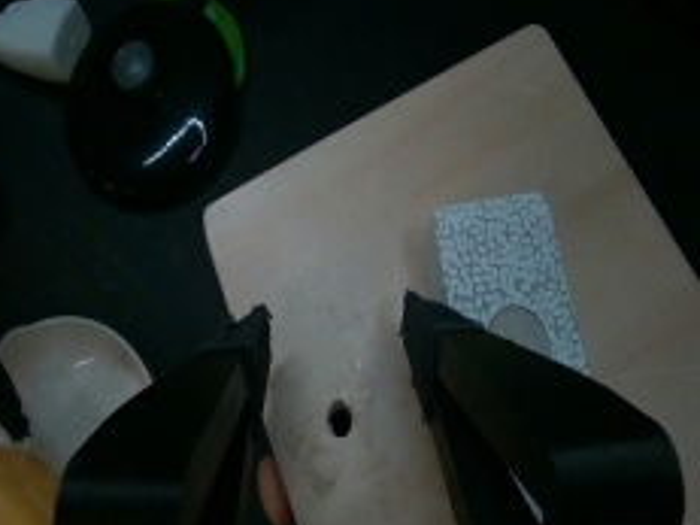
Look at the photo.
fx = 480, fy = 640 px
For the dark round lid, the width is 0.108 m.
From the lens, the dark round lid is about 0.292 m away.
